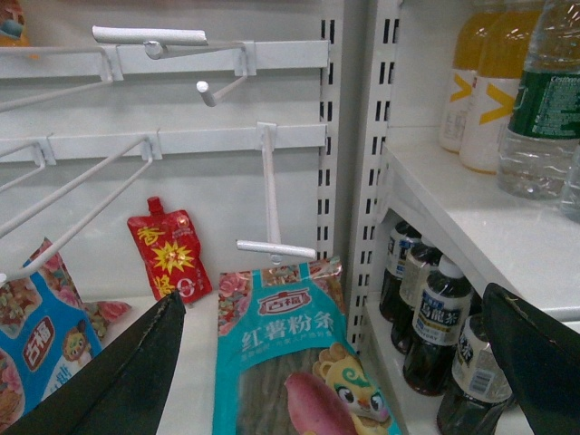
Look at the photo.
1. Estimate depth: the spot at pixel (10, 368). In cm, please. Reply in plain English.
The estimated depth of the spot at pixel (10, 368) from the camera is 27.4 centimetres.
2. Given the spot at pixel (234, 401) and the red pouch at (168, 250), return the one closer to the camera. Reply in plain English.
Between the spot at pixel (234, 401) and the red pouch at (168, 250), the one that comes first in depth is the spot at pixel (234, 401).
3. Would you say the teal noodle packet at (290, 362) sits under 90 centimetres away from the camera?
yes
